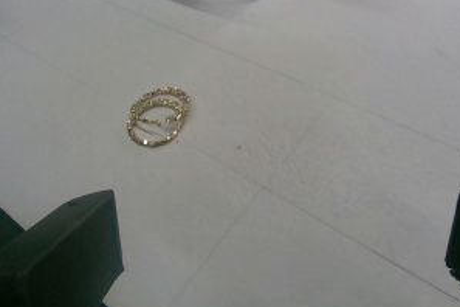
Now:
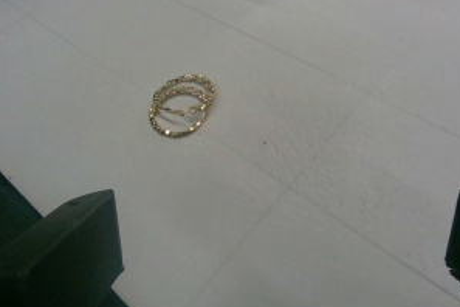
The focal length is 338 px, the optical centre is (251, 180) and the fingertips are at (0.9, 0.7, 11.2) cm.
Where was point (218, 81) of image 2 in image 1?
[193, 92]
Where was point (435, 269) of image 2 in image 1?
[404, 254]
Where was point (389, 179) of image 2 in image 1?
[357, 174]
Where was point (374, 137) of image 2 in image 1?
[341, 137]
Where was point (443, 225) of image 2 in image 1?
[409, 215]
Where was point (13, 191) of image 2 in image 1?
out of view
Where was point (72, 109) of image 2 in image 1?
[50, 124]
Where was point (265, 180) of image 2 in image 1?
[241, 182]
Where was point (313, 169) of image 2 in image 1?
[285, 169]
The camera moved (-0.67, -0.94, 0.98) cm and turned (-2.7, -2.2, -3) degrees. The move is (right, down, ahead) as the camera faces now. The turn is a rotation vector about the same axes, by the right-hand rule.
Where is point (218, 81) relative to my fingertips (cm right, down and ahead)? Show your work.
In image 1: (193, 92)
Lens distortion: small
Corrected for the turn = (193, 92) rotated by (2.7, 2.2, 3) degrees = (211, 73)
Parallax in y = 73 - 81 = -8 px, too small to triangulate
Depth ~ 25.2 cm
Right of the camera = (x - centre x) * depth / focal length = (218 - 251) * 25.2 / 338 = -2.5 cm
Down from the camera = (y - centre y) * depth / focal length = (81 - 180) * 25.2 / 338 = -7.4 cm
From the fingertips = (right, down, depth) - fingertips = (-2.5, -7.4, 25.2) - (0.9, 0.7, 11.2) = (-3.4, -8.1, 14.0) cm
Between the fingers? no
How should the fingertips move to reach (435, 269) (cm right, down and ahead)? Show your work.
In image 1: (404, 254)
Lens distortion: small
Corrected for the turn = (404, 254) rotated by (2.7, 2.2, 3) degrees = (415, 247)
Parallax in y = 247 - 269 = -22 px
Pixels from centre = 247 - 180 = 67 px
Depth = (focal length * move down - pixels from centre * move ahead) / parallax = (338 * (-0.94) - 67 * 0.98) / (-22) = (-317.72 - 65.66) / (-22) = -383.38 / (-22) = 17.4 cm
Right of the camera = (x - centre x) * depth / focal length = (435 - 251) * 17.4 / 338 = 9.5 cm
Down from the camera = (y - centre y) * depth / focal length = (269 - 180) * 17.4 / 338 = 4.6 cm
From the fingertips = (right, down, depth) - fingertips = (9.5, 4.6, 17.4) - (0.9, 0.7, 11.2) = (8.6, 3.9, 6.2) cm
Between the fingers? no
